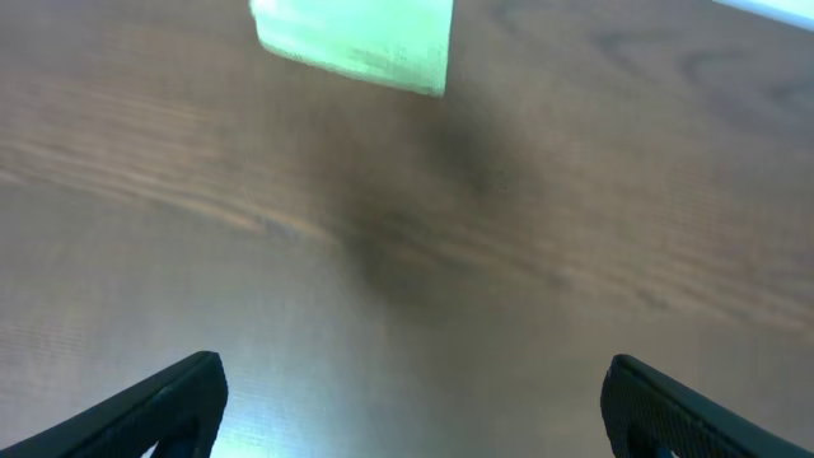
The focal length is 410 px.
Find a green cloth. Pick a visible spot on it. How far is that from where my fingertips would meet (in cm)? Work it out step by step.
Where the fingertips would meet: pixel (406, 376), depth ≈ 9.5 cm
Green cloth: pixel (377, 40), depth ≈ 33.4 cm
Forward = object depth − fingertip depth = 33.4 − 9.5 = 23.9 cm
Right of the fingertips ≈ -2.6 cm
Down from the fingertips ≈ -18.8 cm
Total distance = √(forward² + right² + down²) = √(23.9² + (-2.6)² + (-18.8)²) = 30.5 cm
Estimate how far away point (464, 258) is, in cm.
32.0
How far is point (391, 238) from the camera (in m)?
0.313
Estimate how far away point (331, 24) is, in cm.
32.3
